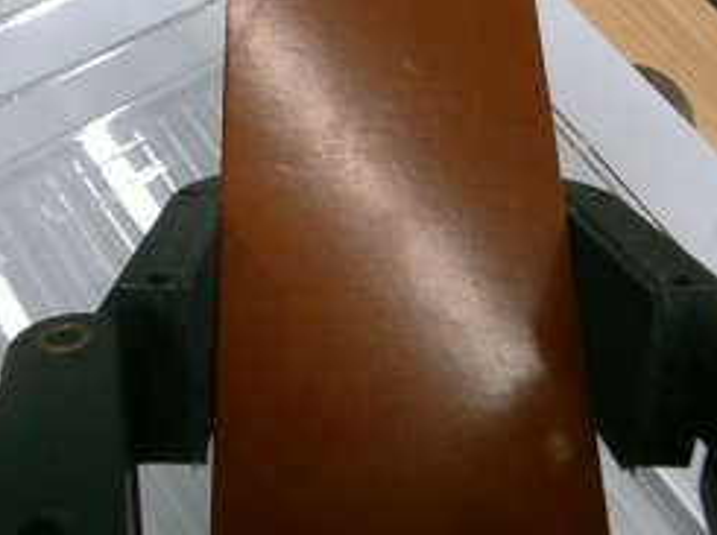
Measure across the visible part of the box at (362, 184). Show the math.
True size ≈ 4.6 cm
Endpoints: (223, 184), (560, 184)
Size in pixels = 560 − 223 = 337 px
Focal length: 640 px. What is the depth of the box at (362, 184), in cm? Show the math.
Depth = focal length × true size ÷ size in pixels = 640 × 4.6 ÷ 337 = 8.7 cm
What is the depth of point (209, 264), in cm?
7.9
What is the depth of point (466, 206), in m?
0.09
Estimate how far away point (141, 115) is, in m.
0.23
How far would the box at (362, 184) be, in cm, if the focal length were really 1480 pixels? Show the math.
Depth = focal length × true size ÷ size in pixels = 1480 × 4.6 ÷ 337 = 20.2 cm
